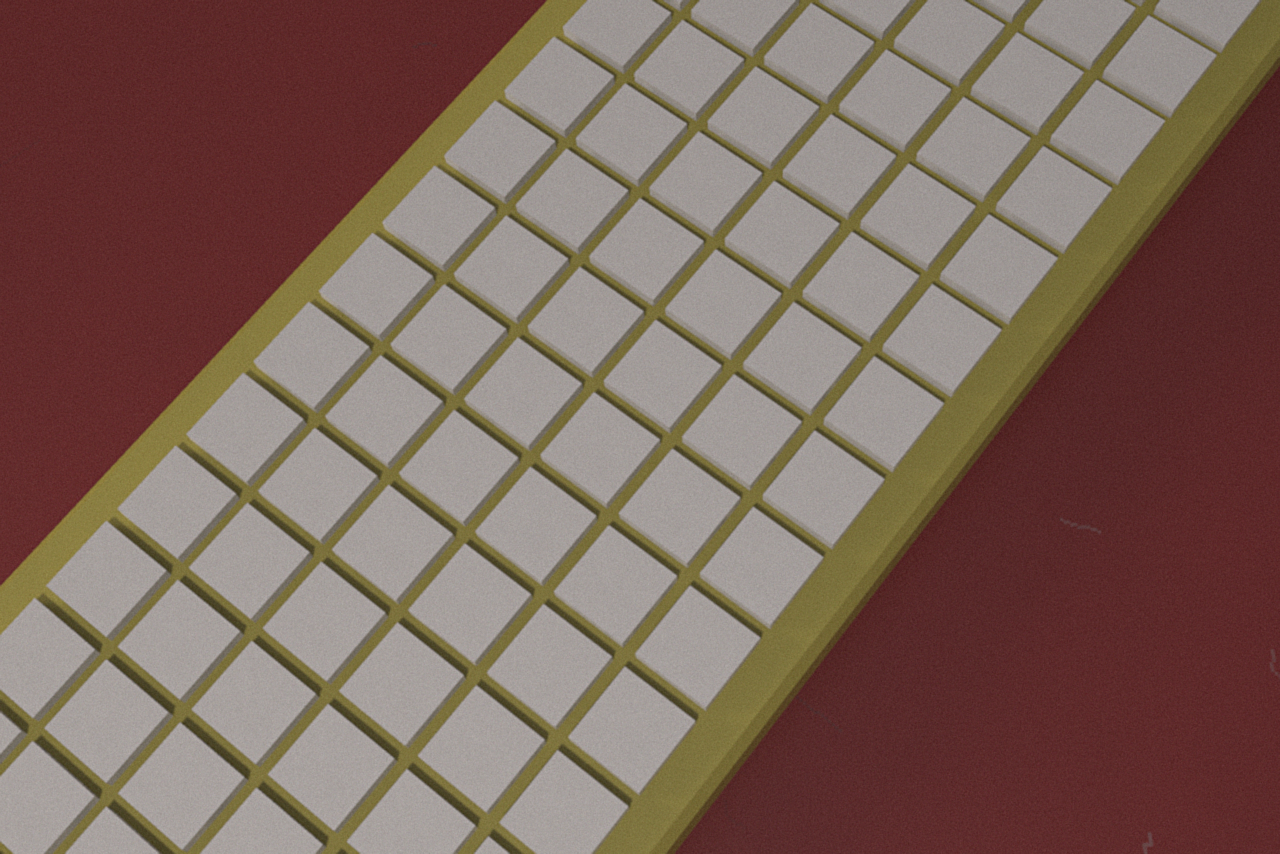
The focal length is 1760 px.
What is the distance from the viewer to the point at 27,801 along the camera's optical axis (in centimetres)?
31.2

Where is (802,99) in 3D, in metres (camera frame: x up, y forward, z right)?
(0.066, 0.355, 0.033)

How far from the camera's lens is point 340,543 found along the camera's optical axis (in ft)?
1.071

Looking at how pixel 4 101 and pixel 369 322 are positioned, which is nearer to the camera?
pixel 369 322

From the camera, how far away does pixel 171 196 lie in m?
0.376

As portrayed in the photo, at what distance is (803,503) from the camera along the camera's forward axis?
0.324m

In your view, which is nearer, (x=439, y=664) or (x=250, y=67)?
(x=439, y=664)

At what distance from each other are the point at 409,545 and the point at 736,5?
0.433 ft

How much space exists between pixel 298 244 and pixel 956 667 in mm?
161

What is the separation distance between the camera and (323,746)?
31.3cm

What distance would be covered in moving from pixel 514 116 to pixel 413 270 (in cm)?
3.9

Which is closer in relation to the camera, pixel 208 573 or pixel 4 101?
pixel 208 573

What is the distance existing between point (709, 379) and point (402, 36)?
11.4 centimetres

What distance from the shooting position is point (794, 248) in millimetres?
343

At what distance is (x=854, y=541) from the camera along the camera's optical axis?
0.324 metres

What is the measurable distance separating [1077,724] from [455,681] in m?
0.114

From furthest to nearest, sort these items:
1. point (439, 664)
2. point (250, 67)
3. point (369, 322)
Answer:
1. point (250, 67)
2. point (369, 322)
3. point (439, 664)

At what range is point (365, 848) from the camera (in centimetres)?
30.6

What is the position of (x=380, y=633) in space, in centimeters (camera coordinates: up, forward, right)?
(-3.8, 32.3, -4.8)

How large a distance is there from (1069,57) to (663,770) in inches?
6.57

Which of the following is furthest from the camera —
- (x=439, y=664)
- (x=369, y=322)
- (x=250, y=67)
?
(x=250, y=67)

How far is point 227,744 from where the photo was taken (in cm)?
31.7

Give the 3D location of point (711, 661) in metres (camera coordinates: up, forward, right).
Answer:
(-0.042, 0.314, 0.013)
